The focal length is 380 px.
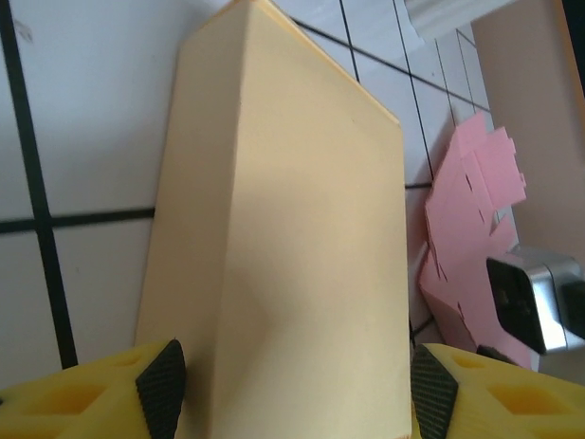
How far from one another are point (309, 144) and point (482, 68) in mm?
598

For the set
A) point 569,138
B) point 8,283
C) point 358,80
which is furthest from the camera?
point 569,138

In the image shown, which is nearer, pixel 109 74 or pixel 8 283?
pixel 8 283

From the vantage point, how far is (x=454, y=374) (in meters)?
0.07

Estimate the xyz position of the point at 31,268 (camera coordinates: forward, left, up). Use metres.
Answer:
(0.099, 0.069, -0.013)

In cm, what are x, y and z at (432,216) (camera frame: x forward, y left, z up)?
(30.2, -11.3, 0.2)

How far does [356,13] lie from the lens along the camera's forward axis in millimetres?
273

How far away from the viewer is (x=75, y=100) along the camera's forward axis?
0.378 feet

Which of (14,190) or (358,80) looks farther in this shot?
(358,80)

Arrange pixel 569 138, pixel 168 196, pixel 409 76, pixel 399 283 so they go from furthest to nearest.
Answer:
pixel 569 138 > pixel 409 76 > pixel 399 283 > pixel 168 196

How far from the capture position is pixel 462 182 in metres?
0.38

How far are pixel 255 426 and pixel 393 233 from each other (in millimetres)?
100

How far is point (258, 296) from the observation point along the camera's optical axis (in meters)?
0.10

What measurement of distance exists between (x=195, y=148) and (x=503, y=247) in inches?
17.58

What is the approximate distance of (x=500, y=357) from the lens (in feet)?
0.68

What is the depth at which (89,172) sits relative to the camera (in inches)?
4.51

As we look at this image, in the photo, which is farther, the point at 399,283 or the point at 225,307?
the point at 399,283

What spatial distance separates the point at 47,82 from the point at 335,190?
0.10 m

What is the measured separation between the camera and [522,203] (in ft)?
1.92

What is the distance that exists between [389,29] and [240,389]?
1.029 feet

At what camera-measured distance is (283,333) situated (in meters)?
0.11

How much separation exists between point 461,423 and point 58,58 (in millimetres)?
141

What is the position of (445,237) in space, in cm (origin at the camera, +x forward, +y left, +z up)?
(32.2, -13.2, -1.6)
